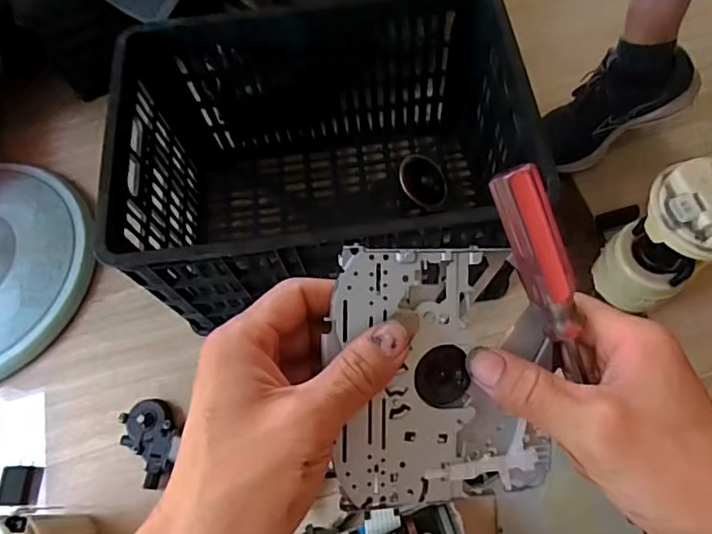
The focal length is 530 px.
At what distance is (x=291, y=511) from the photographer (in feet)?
0.662

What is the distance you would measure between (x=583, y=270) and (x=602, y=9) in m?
0.554

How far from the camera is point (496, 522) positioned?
2.189ft

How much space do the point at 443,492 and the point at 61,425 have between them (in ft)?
2.275

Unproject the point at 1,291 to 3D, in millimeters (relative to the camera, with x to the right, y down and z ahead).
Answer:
(-535, 38, 810)

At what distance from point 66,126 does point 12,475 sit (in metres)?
0.587

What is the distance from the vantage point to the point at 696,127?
2.791ft

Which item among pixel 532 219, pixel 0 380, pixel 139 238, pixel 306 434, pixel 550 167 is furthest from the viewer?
pixel 0 380

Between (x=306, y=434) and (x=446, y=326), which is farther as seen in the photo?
(x=446, y=326)

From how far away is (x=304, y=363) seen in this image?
0.264 meters

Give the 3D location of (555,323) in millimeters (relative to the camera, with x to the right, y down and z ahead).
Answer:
(96, 27, 254)

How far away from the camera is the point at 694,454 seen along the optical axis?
208 mm

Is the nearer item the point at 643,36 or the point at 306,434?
the point at 306,434

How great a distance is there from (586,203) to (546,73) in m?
0.325

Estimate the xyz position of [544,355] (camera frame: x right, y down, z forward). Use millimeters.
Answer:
(97, 46, 273)

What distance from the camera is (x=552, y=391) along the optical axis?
0.232m

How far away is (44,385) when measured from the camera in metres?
0.776

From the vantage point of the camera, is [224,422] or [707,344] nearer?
[224,422]

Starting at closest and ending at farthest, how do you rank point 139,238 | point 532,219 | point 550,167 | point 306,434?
point 306,434
point 532,219
point 550,167
point 139,238

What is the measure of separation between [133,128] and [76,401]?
0.410 meters

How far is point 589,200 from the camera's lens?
0.835 metres

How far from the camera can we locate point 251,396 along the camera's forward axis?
8.34 inches

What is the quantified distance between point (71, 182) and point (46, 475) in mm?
470
